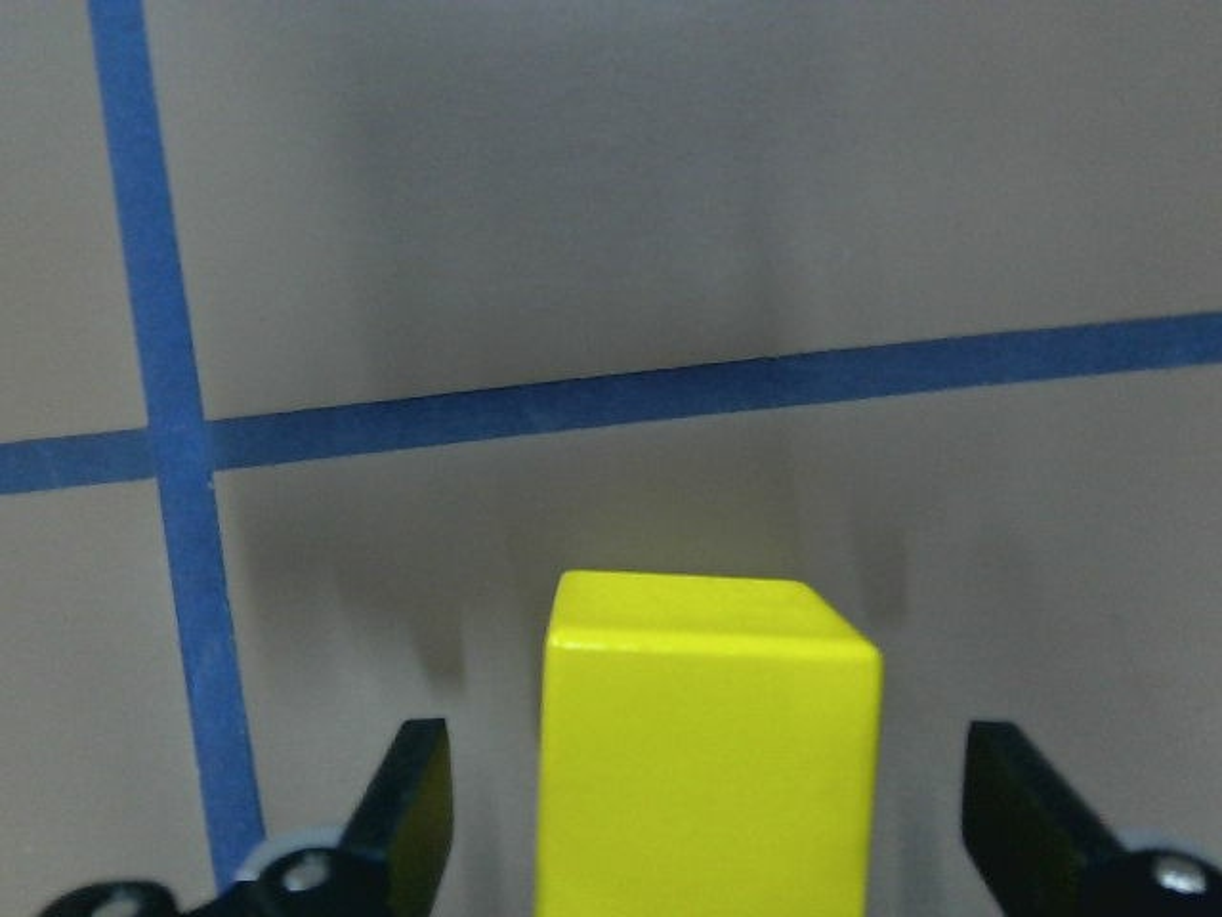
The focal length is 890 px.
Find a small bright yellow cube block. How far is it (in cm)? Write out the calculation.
Pixel: (711, 702)
Opposite edges: (543, 743), (875, 755)
Size in pixels = sqrt((875 - 543)^2 + (755 - 743)^2) = 332 px
Actual size ≈ 5.2 cm
Distance = focal length * actual size / size in pixels = 890 * 5.2 / 332 = 13.9 cm
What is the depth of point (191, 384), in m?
0.179
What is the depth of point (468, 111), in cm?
17.5
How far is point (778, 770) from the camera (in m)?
0.140
